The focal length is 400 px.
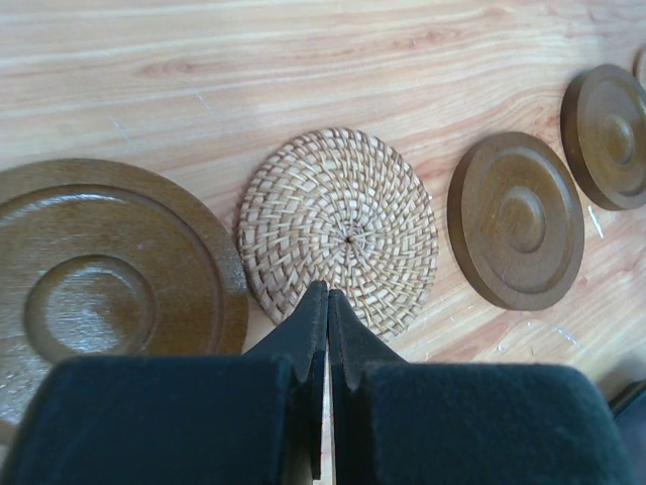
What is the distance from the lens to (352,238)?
189mm

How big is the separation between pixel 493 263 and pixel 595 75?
178mm

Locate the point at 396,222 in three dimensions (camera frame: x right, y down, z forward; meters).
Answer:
(0.034, -0.012, 0.201)

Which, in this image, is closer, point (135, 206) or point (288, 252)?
point (135, 206)

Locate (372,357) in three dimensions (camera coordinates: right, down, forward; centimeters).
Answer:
(0.9, 2.3, 8.2)

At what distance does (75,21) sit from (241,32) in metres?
0.066

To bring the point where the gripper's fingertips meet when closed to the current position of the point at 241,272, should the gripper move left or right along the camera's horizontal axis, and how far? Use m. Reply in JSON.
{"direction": "left", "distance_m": 0.035}

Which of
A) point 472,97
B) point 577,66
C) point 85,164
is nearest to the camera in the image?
point 85,164

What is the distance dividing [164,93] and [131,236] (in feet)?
0.205

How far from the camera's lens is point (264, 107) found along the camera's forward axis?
0.181 m

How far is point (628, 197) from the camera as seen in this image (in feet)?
0.946

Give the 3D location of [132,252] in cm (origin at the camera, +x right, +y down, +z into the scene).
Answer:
(-7.3, 0.2, 14.5)

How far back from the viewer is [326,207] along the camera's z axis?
18.4 cm

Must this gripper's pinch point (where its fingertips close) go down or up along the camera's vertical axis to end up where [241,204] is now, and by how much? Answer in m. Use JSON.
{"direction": "up", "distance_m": 0.036}

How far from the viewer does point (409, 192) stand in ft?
0.682

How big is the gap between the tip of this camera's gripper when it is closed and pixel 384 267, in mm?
55

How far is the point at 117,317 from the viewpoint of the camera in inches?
5.52

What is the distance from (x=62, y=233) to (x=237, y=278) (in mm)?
63

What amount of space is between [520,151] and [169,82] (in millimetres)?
201

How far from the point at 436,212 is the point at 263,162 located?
0.101 metres

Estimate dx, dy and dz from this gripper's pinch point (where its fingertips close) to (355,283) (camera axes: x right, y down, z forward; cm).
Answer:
(1.3, -0.1, 3.8)

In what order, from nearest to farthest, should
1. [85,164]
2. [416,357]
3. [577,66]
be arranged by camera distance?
[85,164]
[416,357]
[577,66]

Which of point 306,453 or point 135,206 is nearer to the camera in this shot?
point 306,453

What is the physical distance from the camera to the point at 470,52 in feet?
0.802

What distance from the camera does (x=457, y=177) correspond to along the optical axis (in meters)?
0.223

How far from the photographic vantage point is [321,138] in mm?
187

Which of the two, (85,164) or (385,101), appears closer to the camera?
(85,164)
